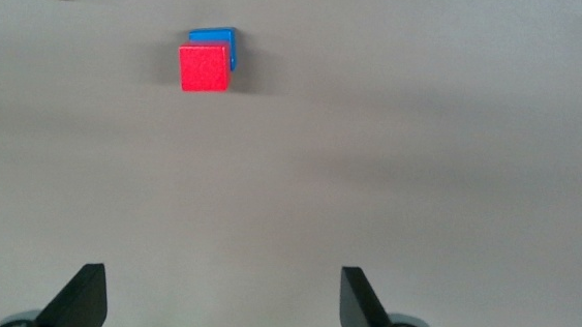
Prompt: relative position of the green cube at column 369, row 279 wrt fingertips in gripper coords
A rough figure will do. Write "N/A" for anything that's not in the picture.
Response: N/A

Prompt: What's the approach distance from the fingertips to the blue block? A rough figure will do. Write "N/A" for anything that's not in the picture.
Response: 32 cm

